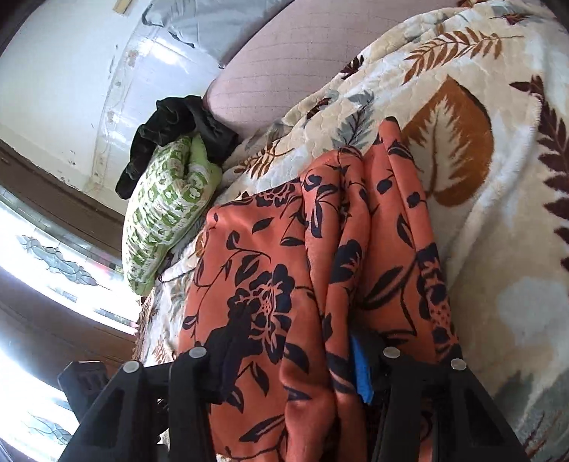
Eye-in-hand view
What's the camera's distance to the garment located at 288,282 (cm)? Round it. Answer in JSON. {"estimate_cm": 14}
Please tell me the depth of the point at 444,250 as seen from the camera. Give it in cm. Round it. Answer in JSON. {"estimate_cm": 13}
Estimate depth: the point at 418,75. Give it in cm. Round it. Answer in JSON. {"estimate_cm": 21}
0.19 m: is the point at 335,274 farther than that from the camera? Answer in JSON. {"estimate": false}
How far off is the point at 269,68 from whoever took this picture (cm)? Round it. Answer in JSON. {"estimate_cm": 37}
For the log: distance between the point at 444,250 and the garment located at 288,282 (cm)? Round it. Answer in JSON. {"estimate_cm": 11}
